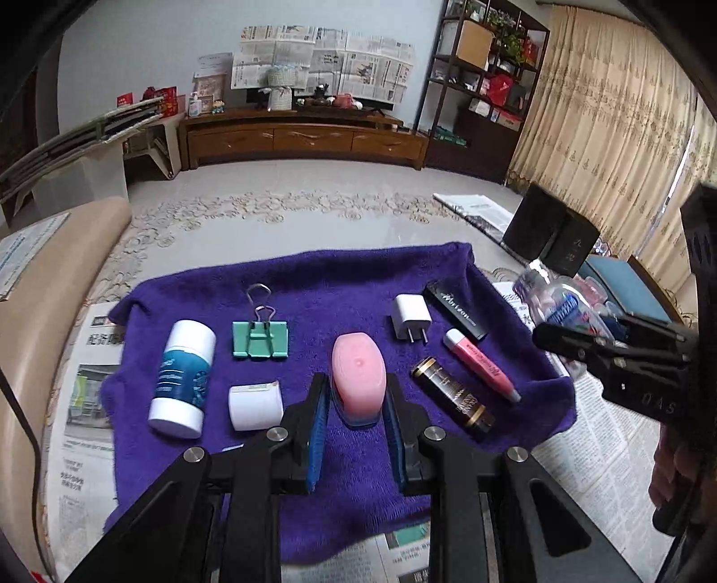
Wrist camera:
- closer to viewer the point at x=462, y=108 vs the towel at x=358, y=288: towel at x=358, y=288
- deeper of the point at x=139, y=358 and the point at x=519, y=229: point at x=519, y=229
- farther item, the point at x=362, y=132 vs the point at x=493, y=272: point at x=362, y=132
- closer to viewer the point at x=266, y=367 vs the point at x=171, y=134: point at x=266, y=367
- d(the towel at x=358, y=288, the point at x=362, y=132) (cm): 189.4
